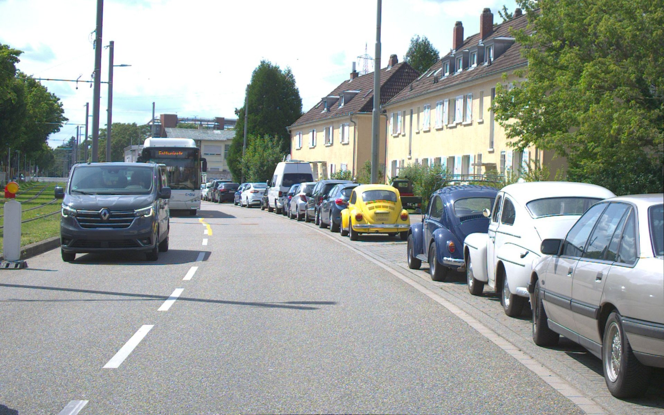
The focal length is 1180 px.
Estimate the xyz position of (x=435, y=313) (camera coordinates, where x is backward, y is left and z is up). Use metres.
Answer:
(-14.04, -1.26, -1.30)

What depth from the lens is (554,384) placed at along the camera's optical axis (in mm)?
9210

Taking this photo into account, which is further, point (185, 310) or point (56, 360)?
point (185, 310)

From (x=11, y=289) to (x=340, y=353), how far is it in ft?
25.5

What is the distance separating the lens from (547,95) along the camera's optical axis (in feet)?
123

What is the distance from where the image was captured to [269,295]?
16.3 meters

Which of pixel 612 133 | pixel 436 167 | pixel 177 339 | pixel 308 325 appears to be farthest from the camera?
pixel 436 167

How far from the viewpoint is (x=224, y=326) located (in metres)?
12.7

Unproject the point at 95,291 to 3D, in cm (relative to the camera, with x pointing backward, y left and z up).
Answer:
(-1675, 331, -123)

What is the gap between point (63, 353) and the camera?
34.9 ft

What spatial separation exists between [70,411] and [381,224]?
2261 centimetres

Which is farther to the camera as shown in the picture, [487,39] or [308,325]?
[487,39]

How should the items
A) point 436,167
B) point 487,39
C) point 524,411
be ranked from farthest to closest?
point 487,39 > point 436,167 > point 524,411

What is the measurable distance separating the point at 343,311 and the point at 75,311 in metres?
3.21

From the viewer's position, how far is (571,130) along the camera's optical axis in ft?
125

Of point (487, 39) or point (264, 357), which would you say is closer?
point (264, 357)

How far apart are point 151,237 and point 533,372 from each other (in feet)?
46.5

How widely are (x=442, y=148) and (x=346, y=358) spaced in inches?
2127

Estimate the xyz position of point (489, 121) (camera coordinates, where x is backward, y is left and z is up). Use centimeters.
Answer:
(-5523, -745, 377)

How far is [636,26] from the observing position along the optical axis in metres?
33.1

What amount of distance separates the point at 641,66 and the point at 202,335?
2500cm

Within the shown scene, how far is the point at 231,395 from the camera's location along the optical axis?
8600 millimetres

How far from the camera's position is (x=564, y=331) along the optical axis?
10.3 metres
